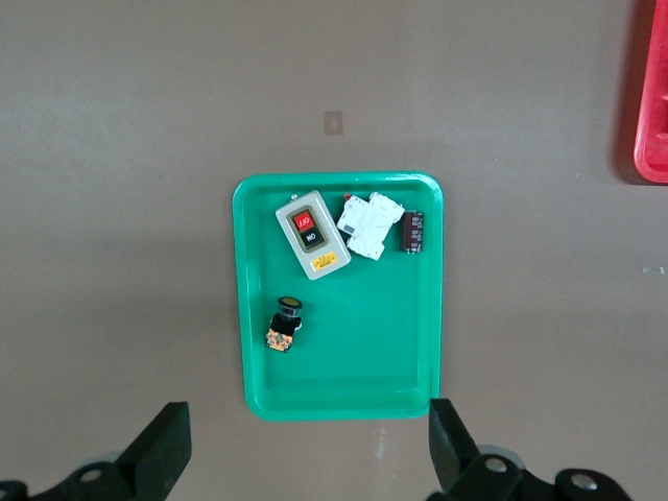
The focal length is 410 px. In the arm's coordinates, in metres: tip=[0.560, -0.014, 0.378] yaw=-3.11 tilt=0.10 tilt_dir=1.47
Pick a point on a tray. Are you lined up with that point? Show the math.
Tray: at (362, 360)
Spot straight below the gripper: (332, 256)
Gap right in the image ~ 0.038 m
Gap up in the image ~ -0.158 m
Image right, in the arm's axes = (cos(yaw), sin(yaw)) = (cos(-3.11), sin(-3.11)) = (-1.000, -0.032)
Image up, in the arm's axes = (-sin(yaw), cos(yaw)) = (0.032, -1.000)
Move = gap right * image right + gap up * image up = 0.038 * (-1.000, -0.032) + (-0.158) * (0.032, -1.000) = (-0.043, 0.157) m
New position = tip + move = (0.560, -0.014) + (-0.043, 0.157) = (0.517, 0.143) m
Distance to move = sqrt((-0.043)**2 + 0.157**2) = 0.163 m
Lined up (within 0.02 m)? 0.163 >= 0.02, so no
